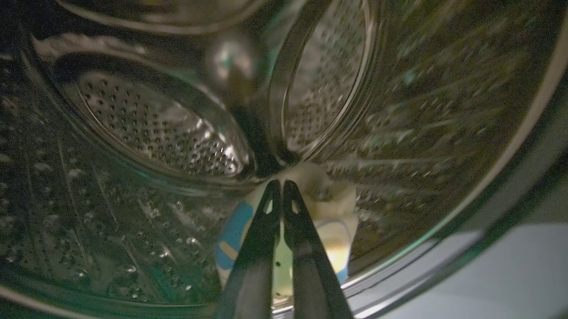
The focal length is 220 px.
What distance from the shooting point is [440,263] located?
14.3 centimetres
